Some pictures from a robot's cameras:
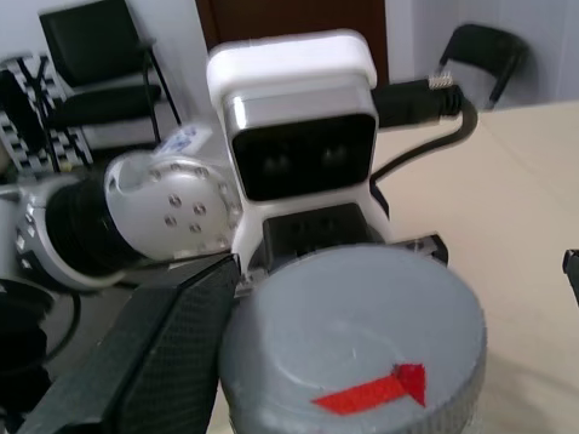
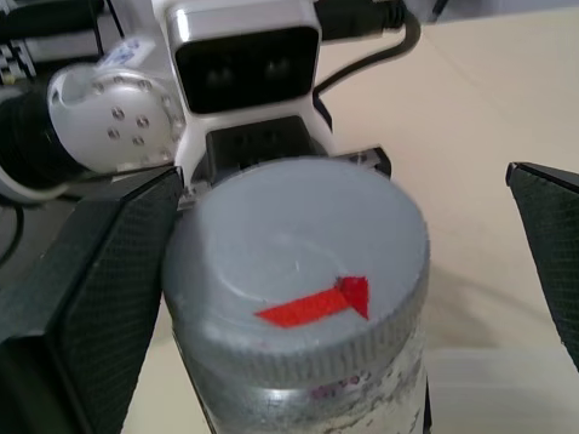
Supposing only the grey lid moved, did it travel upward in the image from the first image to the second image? Yes.
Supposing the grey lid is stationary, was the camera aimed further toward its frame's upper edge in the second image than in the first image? No.
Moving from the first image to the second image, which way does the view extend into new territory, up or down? Down.
